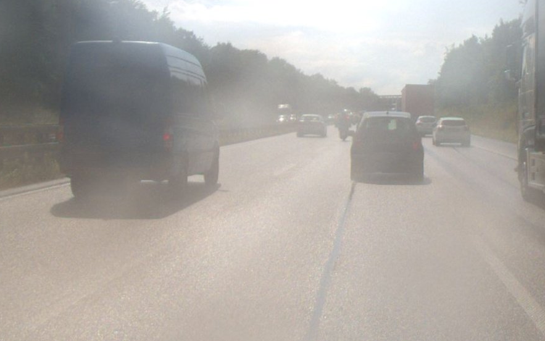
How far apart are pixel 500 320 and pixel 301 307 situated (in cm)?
166

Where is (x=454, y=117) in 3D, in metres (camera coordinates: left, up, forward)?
(-9.13, 2.51, 49.54)

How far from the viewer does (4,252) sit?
38.2 feet

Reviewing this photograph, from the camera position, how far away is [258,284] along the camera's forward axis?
9255 mm

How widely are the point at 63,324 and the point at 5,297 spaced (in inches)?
43.8

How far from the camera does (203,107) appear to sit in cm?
2006

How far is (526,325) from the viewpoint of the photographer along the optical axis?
730 centimetres

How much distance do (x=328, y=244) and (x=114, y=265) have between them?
2765 mm

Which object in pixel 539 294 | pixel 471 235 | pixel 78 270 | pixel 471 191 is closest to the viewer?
pixel 539 294

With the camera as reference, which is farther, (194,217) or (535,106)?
(535,106)

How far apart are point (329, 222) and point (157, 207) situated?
3.41 metres

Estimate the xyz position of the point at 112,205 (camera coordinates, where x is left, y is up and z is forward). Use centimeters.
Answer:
(265, -54, 1720)

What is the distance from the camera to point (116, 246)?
39.6 feet

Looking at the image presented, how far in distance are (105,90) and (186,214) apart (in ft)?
7.86

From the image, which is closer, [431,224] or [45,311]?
[45,311]

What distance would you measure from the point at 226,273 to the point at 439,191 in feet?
36.0

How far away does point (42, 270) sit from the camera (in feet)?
33.2

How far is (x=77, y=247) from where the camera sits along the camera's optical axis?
11804 millimetres

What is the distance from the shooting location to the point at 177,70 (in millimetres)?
17908

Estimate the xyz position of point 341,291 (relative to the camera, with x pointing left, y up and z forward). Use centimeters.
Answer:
(-62, -103, 904)

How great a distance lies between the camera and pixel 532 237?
12.9 m

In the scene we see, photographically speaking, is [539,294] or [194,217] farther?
[194,217]

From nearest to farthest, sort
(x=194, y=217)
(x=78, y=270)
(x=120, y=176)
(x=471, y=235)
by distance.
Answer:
(x=78, y=270), (x=471, y=235), (x=194, y=217), (x=120, y=176)
